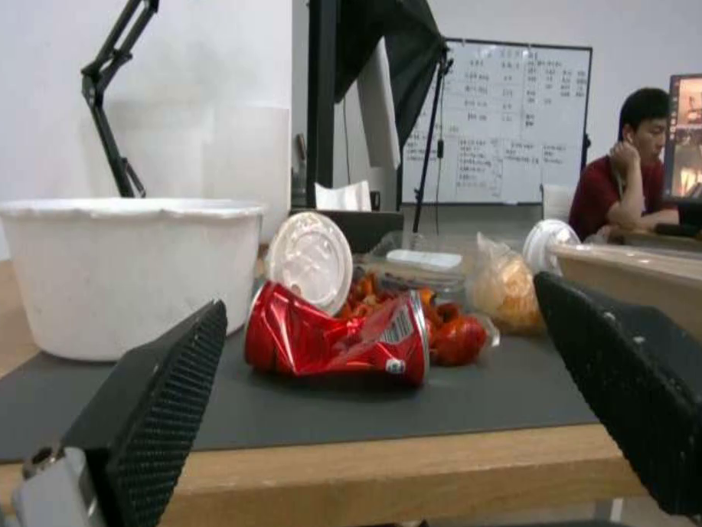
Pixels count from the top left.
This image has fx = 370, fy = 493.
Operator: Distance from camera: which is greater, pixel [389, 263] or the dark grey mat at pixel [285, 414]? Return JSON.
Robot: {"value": "pixel [389, 263]"}
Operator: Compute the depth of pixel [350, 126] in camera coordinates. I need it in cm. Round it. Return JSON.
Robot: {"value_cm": 263}
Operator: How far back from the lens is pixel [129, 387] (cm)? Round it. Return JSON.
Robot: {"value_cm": 8}
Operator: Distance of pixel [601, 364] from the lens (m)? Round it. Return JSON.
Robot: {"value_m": 0.09}
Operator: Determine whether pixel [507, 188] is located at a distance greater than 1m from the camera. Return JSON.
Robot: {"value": true}
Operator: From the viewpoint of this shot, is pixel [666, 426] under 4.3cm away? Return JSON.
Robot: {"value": false}
